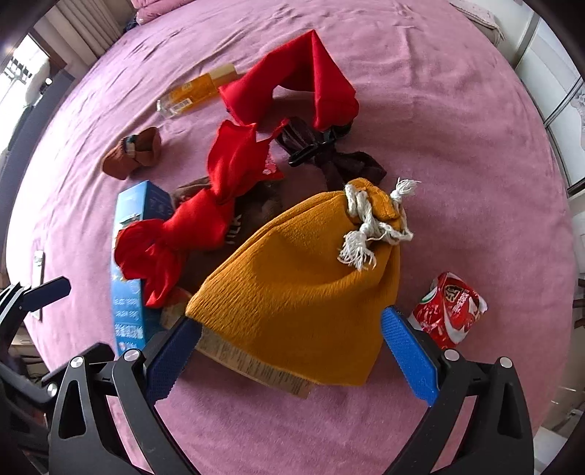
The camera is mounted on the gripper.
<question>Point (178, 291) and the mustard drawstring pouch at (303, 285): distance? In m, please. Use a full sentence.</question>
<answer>The 3D distance between point (178, 291) and the mustard drawstring pouch at (303, 285) comes to 0.099 m.</answer>
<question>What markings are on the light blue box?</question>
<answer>The light blue box has dark printed text on it.</answer>
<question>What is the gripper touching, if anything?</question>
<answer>Apparently the mustard cloth pouch</answer>
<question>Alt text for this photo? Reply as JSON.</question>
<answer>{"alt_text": "A robot gripper over a pile of assorted items, including cloth and boxes, on a pink sheet."}</answer>
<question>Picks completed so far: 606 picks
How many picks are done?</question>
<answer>So far, 606 picks have been completed.</answer>
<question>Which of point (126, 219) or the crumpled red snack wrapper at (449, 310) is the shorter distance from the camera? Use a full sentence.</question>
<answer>Between point (126, 219) and the crumpled red snack wrapper at (449, 310), the one that comes first in depth is the crumpled red snack wrapper at (449, 310).</answer>
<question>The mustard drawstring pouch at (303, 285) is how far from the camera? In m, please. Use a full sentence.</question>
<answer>The depth at the mustard drawstring pouch at (303, 285) is 0.109 m.</answer>
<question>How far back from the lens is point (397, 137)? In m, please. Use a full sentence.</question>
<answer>The z-distance from the camera to point (397, 137) is 0.189 m.</answer>
